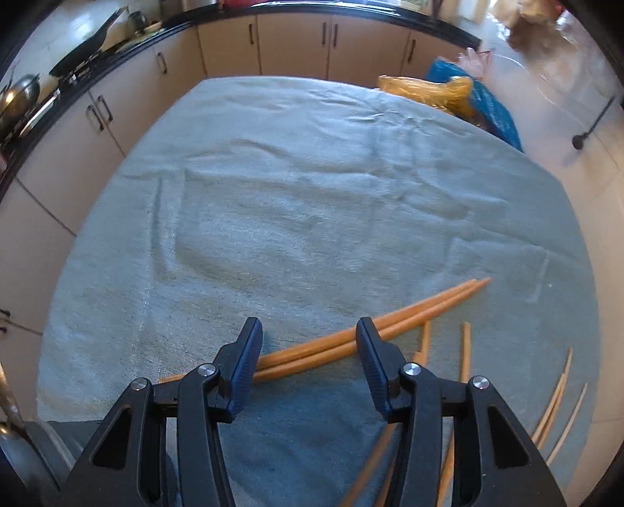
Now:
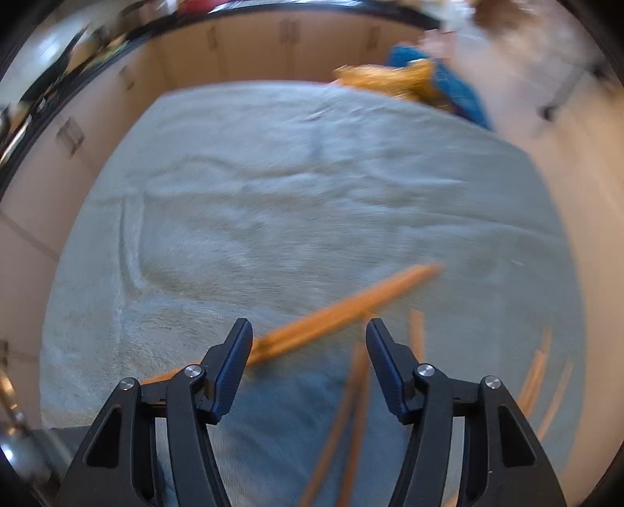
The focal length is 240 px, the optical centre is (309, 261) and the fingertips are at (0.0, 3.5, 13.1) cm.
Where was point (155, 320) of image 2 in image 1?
[190, 310]
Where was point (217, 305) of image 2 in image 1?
[266, 300]
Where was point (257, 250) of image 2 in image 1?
[315, 245]
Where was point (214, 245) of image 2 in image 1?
[265, 235]
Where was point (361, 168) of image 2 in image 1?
[417, 175]
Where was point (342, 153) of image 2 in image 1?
[399, 158]
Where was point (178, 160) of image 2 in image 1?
[225, 143]
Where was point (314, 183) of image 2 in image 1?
[373, 184]
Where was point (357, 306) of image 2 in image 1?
[414, 313]
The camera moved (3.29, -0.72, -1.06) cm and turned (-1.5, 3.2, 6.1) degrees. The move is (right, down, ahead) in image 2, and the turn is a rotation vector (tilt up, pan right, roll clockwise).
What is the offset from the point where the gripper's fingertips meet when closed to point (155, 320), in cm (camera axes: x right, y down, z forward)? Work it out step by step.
Match in image 1: (190, 310)
Lens distortion: too large to triangulate
Depth ≈ 15.4 cm
Right of the camera ≈ -12.0 cm
Down from the camera ≈ 4.6 cm
Offset = (right, down, depth) − fingertips = (-12.0, 4.6, 15.4) − (0.0, 3.5, 13.1) = (-12.0, 1.1, 2.3) cm
If I closed now, would that point be between the fingertips? no
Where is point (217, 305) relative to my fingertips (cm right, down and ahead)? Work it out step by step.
Match in image 1: (266, 300)
Lens distortion: too large to triangulate
Depth ≈ 16.3 cm
Right of the camera ≈ -6.7 cm
Down from the camera ≈ 3.2 cm
Offset = (right, down, depth) − fingertips = (-6.7, 3.2, 16.3) − (0.0, 3.5, 13.1) = (-6.7, -0.3, 3.2) cm
If I closed now, would that point be between the fingertips? no
